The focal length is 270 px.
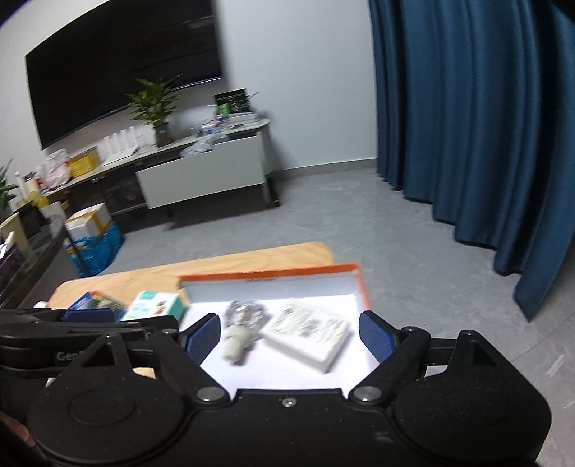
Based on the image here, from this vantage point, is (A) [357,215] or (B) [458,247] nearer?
(B) [458,247]

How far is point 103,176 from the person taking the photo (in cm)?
115.3

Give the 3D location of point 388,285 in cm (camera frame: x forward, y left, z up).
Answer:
(85.9, -33.4, -11.2)

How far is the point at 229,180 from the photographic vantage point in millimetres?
1198

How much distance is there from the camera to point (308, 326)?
264 millimetres

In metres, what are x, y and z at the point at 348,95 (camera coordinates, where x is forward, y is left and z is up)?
(1.400, -0.357, 0.952)

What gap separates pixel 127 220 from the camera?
153.1 centimetres

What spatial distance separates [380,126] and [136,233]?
156.3cm

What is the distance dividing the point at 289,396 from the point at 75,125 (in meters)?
1.951

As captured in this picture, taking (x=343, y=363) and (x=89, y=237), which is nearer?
(x=343, y=363)

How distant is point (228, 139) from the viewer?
1.151m

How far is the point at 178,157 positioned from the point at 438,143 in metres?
1.240

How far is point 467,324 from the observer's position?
663 mm

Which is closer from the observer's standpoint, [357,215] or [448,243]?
[448,243]

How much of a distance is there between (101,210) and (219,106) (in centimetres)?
86.4

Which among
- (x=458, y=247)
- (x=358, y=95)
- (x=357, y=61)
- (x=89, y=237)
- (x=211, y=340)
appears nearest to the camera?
(x=211, y=340)

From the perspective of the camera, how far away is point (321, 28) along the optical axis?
1.130m

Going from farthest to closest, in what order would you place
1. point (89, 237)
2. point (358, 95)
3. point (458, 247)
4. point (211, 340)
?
point (358, 95) → point (89, 237) → point (458, 247) → point (211, 340)

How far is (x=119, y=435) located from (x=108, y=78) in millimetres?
1797

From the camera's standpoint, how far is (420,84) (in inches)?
37.10

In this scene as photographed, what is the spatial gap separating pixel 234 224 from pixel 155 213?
0.648m

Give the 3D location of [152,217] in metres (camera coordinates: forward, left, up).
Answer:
(1.520, 0.855, 0.218)

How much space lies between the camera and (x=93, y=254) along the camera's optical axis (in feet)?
3.434
